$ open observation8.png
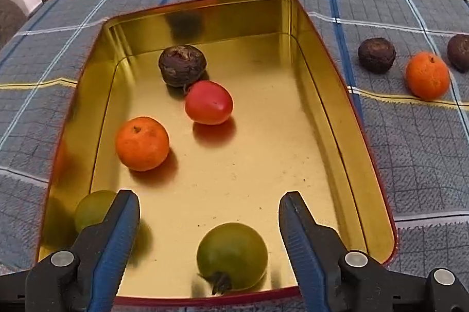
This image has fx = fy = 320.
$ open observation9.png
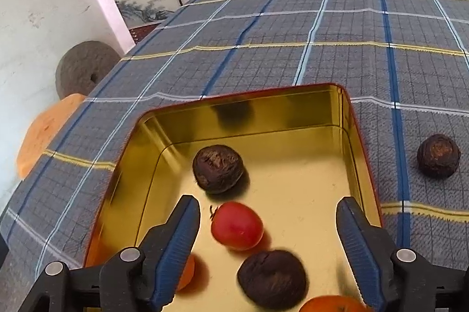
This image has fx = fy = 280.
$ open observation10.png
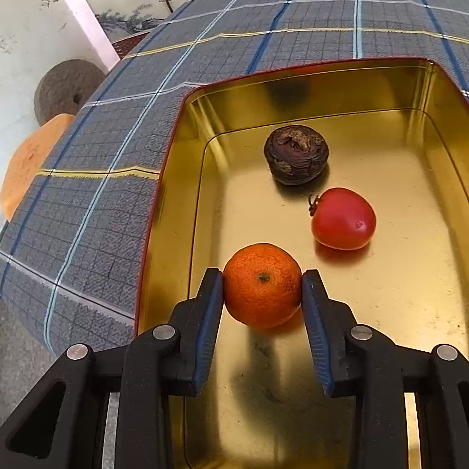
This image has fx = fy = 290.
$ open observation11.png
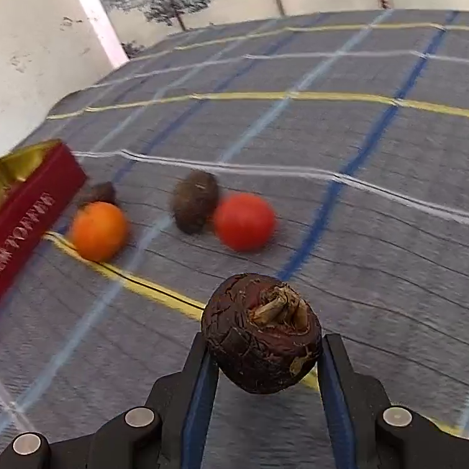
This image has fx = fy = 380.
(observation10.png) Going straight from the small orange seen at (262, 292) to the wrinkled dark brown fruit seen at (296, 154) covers nine centimetres.
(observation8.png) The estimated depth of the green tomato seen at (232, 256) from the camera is fourteen centimetres.
